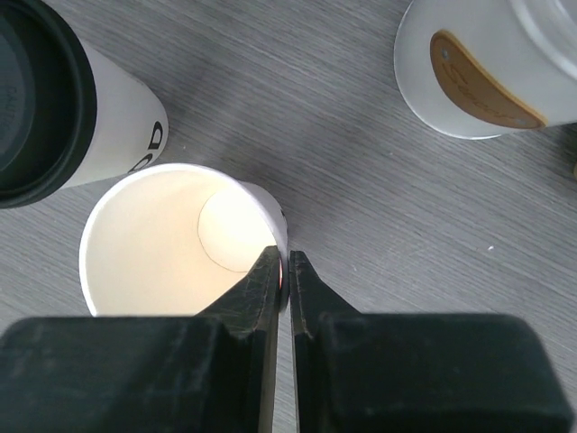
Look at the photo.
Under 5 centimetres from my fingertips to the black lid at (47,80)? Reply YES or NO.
NO
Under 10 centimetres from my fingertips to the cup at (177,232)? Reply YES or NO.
YES
